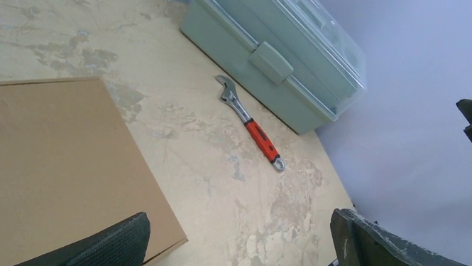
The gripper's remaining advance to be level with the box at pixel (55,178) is 129 mm.
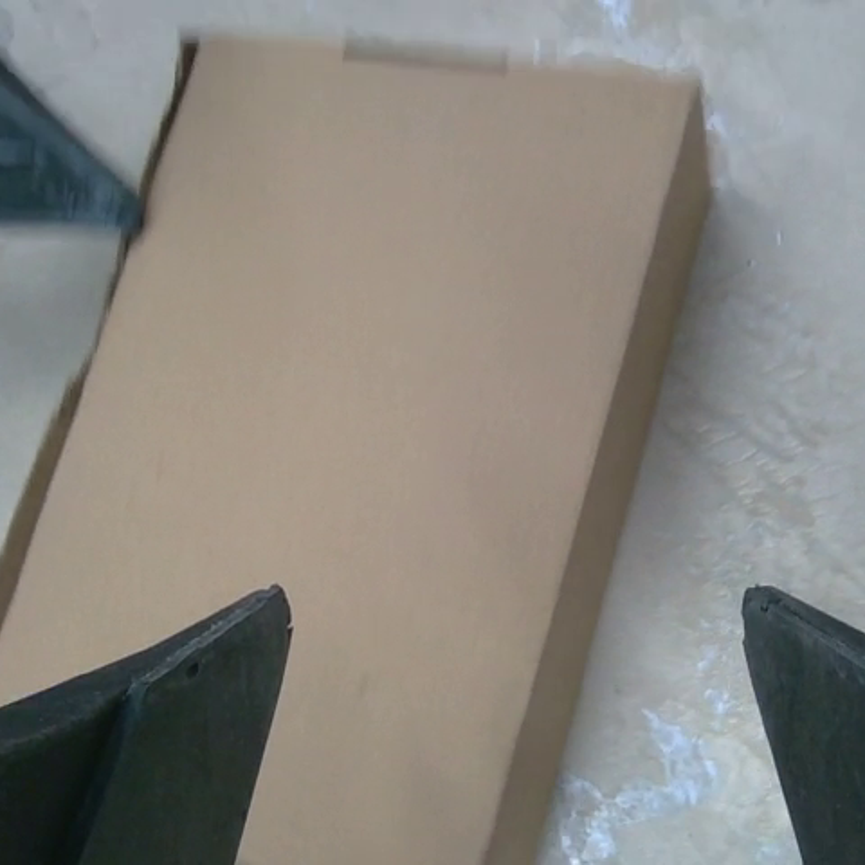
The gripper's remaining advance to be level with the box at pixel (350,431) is 82 mm.
